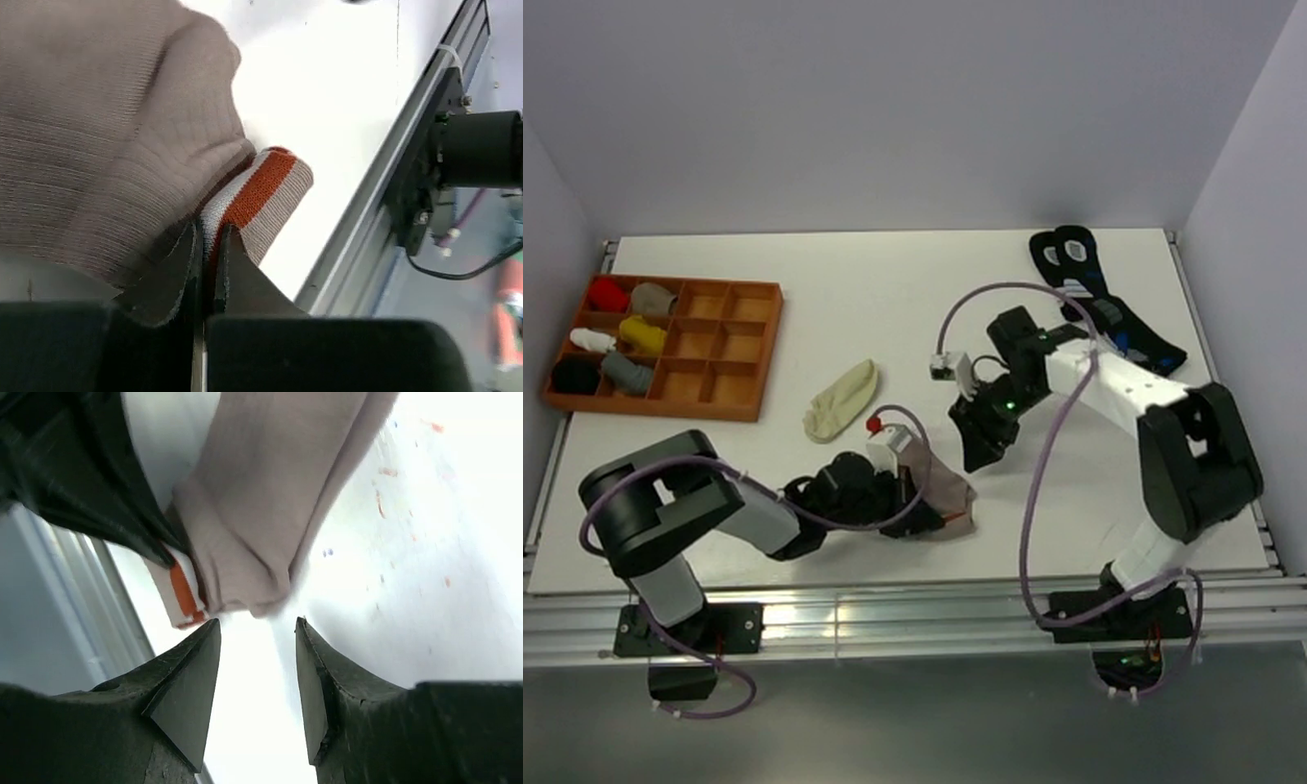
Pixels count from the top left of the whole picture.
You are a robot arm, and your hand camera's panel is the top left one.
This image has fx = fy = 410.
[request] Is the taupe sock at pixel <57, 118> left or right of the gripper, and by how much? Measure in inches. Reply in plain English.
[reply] The side-to-side move that centers the gripper on the taupe sock at pixel <57, 118> is 1.7 in to the left.
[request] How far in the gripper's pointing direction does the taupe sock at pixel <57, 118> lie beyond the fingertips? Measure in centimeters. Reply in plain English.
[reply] Projected onto the approach axis, the distance from the fingertips to the taupe sock at pixel <57, 118> comes to 0.6 cm.
